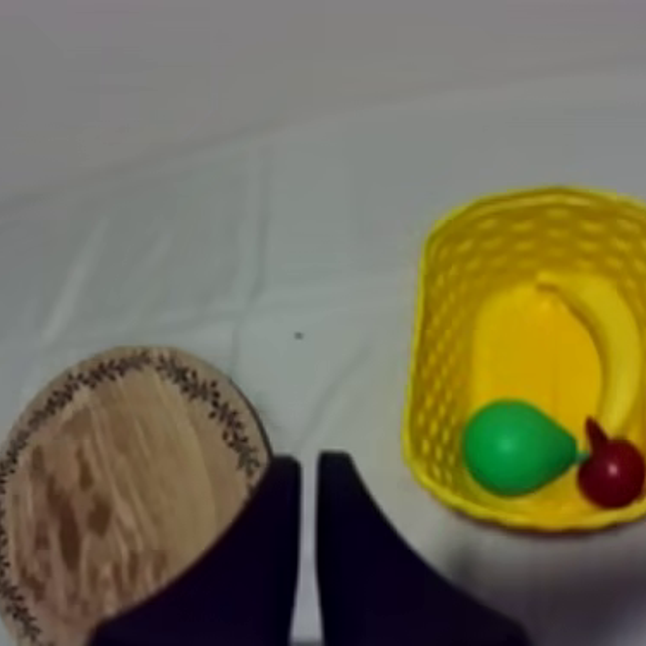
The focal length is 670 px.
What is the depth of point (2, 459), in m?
0.583
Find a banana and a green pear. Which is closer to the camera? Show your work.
Banana: pixel (603, 351), depth: about 44.8 cm
Green pear: pixel (514, 449), depth: about 40.0 cm
Depths: 40.0 < 44.8
Closer: green pear
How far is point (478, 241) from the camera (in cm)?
46.4
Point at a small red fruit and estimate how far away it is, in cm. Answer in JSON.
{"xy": [610, 469], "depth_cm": 38.9}
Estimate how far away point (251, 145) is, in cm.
68.3
